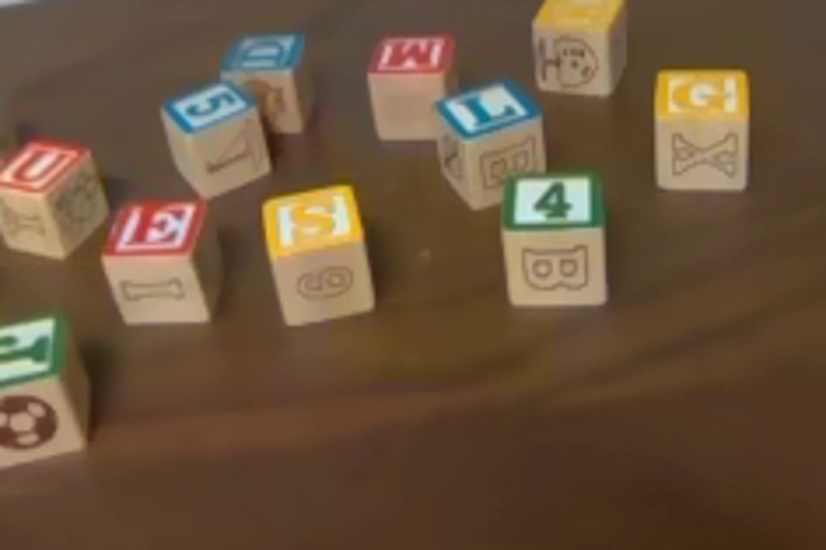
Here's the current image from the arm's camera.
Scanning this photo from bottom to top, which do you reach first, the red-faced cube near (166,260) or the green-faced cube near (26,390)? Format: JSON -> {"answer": "the green-faced cube"}
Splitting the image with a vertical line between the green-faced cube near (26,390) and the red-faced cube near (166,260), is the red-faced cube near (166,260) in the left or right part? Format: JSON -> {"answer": "right"}
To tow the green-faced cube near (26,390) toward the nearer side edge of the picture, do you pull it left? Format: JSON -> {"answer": "yes"}
